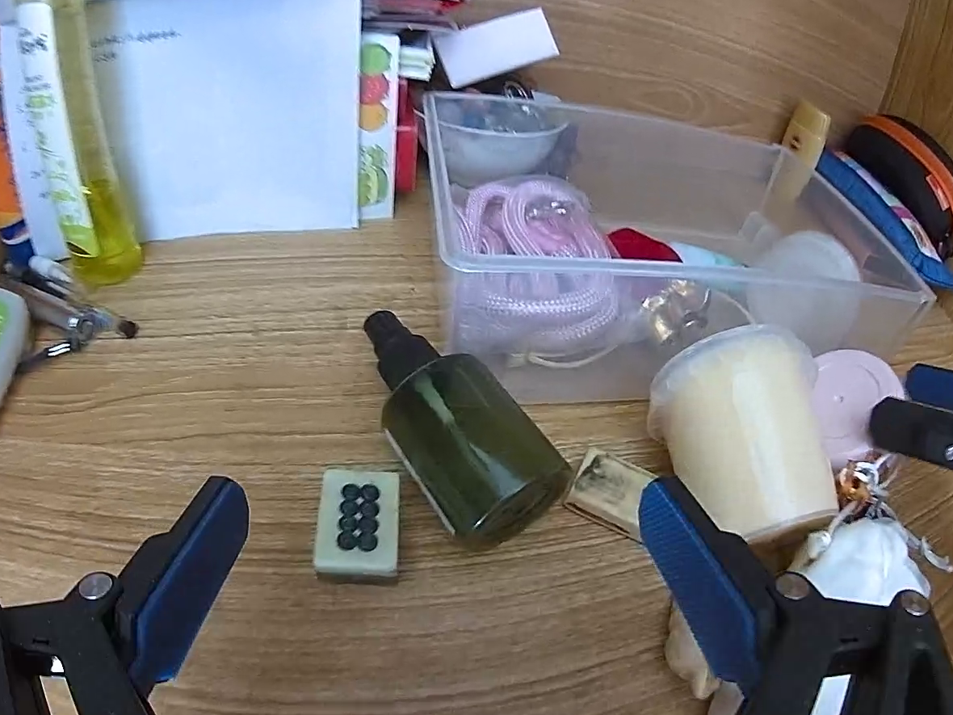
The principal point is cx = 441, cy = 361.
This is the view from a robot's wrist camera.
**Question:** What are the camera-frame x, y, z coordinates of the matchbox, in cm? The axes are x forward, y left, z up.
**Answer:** (15.9, -5.7, -5.1)

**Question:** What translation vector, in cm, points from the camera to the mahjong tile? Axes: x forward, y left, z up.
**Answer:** (13.9, 2.6, -5.3)

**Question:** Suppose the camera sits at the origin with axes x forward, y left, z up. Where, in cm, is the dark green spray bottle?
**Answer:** (13.8, -0.6, -2.7)

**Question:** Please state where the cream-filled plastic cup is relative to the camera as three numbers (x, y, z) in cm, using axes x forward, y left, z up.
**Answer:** (12.5, -8.8, -2.6)

